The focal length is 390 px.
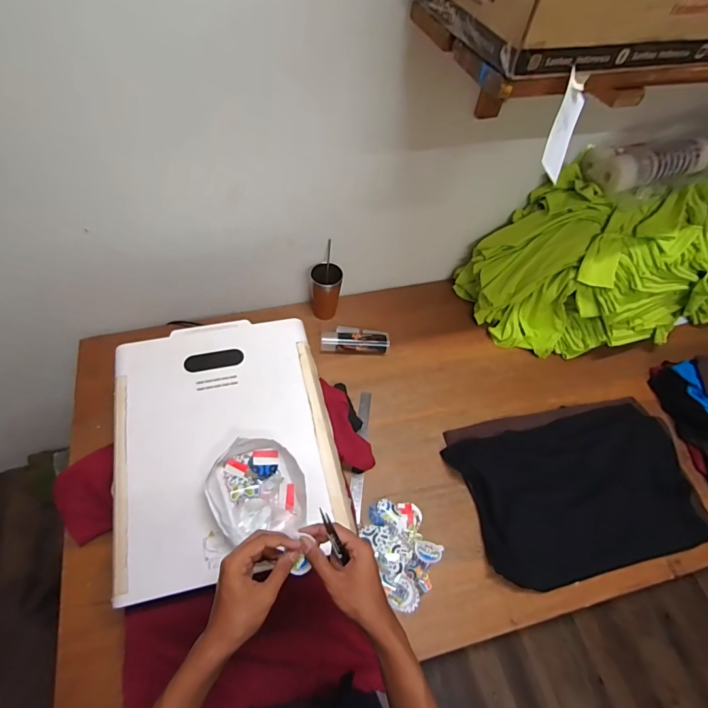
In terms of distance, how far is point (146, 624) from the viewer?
607mm

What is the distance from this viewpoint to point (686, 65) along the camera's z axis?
0.567 m

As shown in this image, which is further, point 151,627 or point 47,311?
point 47,311

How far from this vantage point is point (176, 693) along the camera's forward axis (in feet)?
1.186

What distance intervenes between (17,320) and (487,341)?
5.213 ft

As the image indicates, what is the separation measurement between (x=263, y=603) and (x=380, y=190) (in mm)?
933

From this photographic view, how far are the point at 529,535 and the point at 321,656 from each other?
1.661ft

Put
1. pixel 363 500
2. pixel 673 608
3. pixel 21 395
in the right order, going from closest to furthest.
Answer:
pixel 363 500
pixel 21 395
pixel 673 608

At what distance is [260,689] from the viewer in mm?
616

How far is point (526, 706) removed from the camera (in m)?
1.354

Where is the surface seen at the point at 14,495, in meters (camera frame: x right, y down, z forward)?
(-1.376, 0.574, 1.417)

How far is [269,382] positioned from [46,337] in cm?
122.7

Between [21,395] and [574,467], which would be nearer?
[574,467]

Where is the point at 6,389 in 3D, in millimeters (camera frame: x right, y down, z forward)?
(-1350, 140, 1398)

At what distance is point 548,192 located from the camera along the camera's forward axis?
1050 mm

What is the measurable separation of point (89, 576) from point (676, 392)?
145.4cm

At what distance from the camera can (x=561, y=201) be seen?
1.012 meters

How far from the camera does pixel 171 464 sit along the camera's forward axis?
26.04 inches

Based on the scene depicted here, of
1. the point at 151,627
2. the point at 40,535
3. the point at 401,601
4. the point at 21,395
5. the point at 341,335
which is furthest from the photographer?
the point at 21,395

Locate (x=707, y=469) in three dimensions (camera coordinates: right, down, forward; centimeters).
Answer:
(85.7, 28.8, 98.9)

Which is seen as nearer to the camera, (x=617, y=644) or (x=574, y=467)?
(x=574, y=467)

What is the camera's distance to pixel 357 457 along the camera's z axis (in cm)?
89.1

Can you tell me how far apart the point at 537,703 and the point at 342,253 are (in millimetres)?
1731
